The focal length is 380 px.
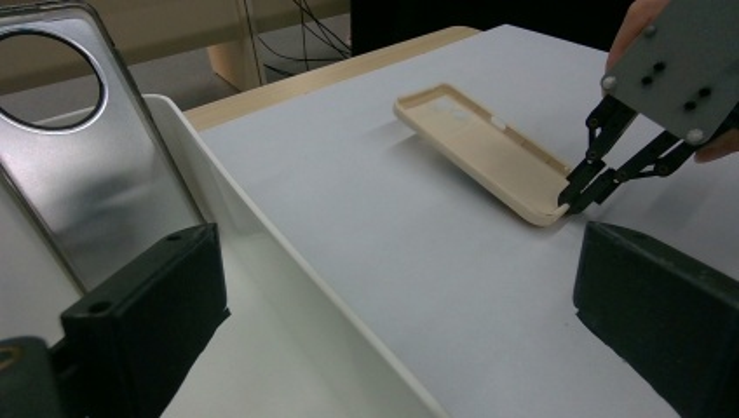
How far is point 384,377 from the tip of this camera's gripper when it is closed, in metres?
0.046

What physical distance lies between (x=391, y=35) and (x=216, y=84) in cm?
100.7

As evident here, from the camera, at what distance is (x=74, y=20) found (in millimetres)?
208

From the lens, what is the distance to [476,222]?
28.8 cm

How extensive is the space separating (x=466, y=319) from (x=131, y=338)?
0.197 meters

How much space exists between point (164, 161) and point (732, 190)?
0.445m

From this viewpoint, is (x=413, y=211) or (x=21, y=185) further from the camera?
(x=413, y=211)

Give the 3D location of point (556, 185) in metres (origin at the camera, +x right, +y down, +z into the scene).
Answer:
(0.153, -0.020, 0.308)

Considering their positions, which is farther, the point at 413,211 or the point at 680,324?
the point at 413,211

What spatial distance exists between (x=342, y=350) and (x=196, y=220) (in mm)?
158

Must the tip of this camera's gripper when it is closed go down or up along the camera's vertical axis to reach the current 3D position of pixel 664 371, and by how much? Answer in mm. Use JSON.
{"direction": "down", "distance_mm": 23}

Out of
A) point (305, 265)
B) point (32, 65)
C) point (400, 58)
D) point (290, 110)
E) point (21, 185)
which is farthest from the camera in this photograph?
point (32, 65)

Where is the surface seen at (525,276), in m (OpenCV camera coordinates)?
(0.104, 0.044, 0.251)

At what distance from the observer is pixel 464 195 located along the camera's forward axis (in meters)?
0.311

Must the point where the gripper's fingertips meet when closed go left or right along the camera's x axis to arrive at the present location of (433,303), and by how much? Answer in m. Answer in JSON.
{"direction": "right", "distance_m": 0.030}

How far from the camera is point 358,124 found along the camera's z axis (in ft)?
1.302

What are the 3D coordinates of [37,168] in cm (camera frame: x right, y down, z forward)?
(-17.9, -2.2, 20.3)

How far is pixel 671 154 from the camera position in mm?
228

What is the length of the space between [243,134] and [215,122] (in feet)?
0.281

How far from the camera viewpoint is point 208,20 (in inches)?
58.46

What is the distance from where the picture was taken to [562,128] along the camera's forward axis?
0.391m

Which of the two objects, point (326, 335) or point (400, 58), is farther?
point (400, 58)

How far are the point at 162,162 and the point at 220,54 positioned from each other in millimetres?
1922

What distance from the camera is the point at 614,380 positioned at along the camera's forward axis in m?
0.200

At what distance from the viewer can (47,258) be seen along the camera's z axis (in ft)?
0.678

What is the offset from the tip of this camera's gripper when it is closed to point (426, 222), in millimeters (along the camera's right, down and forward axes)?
(34, 2, 175)

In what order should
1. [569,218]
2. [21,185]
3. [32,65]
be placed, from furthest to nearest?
[32,65]
[569,218]
[21,185]
